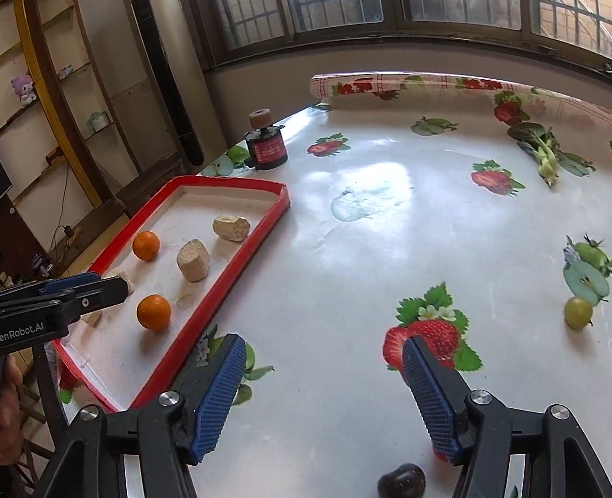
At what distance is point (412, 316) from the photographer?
0.216 meters

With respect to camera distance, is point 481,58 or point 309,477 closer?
point 309,477

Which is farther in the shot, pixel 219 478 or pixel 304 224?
pixel 304 224

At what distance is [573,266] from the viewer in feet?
0.653

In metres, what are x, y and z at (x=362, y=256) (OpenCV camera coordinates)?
(0.053, 0.007, 0.274)

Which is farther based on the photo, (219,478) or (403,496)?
(219,478)

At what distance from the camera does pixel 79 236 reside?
1.509 meters

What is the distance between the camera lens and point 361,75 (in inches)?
20.14

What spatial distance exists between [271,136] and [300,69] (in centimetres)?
133.7

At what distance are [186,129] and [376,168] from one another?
1.804 m

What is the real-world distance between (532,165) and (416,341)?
399 mm

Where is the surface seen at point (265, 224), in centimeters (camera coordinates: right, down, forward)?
(-4.2, -2.5, 30.5)

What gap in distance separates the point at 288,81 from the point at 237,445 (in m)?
1.793

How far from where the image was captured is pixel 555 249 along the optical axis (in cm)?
22.0

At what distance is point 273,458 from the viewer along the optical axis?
0.159 metres

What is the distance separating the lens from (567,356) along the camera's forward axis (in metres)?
0.147

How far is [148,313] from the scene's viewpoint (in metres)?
0.241

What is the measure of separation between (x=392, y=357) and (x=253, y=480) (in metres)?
0.131

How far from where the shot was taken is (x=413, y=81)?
45.9cm

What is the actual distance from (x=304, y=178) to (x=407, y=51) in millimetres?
1131

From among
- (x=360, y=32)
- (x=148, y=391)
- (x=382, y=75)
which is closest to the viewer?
(x=148, y=391)

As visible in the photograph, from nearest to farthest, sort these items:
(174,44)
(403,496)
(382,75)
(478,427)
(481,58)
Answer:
(478,427)
(403,496)
(382,75)
(481,58)
(174,44)

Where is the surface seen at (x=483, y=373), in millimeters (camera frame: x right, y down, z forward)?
(123, 86, 166)
